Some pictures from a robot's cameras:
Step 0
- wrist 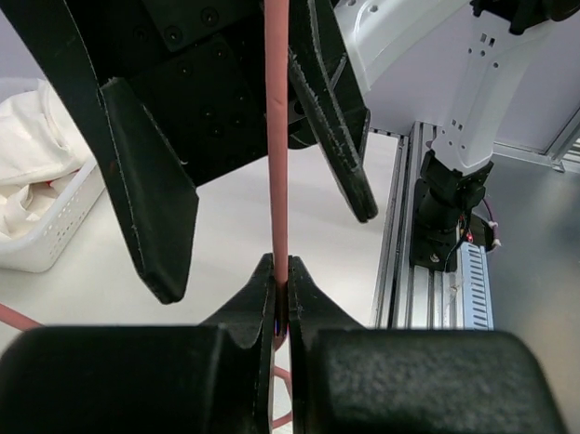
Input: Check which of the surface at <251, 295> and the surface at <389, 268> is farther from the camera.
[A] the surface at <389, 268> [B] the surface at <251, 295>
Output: A
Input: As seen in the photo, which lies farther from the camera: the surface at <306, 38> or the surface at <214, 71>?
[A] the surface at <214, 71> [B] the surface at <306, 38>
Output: A
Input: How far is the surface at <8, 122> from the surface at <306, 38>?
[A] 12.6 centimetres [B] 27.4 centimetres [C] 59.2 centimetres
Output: C
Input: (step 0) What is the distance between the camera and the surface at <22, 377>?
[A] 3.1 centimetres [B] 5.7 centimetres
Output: A
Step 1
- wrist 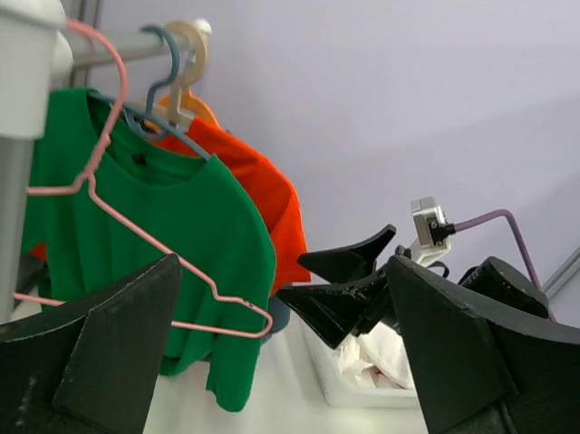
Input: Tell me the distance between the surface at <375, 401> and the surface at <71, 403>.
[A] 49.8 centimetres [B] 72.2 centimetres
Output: B
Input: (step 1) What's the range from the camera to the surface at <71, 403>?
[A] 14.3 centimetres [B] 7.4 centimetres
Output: B
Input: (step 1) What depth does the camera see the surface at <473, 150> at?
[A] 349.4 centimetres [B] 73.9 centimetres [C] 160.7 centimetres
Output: B
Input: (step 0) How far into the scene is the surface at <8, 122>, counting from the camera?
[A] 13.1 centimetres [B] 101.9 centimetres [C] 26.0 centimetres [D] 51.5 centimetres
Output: D
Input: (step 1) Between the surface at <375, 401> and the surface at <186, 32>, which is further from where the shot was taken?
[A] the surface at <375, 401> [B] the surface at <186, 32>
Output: A
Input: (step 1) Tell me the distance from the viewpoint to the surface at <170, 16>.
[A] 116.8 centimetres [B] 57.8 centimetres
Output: B
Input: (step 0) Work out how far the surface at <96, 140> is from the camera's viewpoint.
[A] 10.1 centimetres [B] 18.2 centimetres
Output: A
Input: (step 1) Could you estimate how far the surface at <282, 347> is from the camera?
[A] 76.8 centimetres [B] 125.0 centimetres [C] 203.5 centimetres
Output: A
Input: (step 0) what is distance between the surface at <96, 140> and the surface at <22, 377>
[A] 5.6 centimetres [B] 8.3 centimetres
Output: B
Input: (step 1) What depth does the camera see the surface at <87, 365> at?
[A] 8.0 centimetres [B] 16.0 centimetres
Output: A
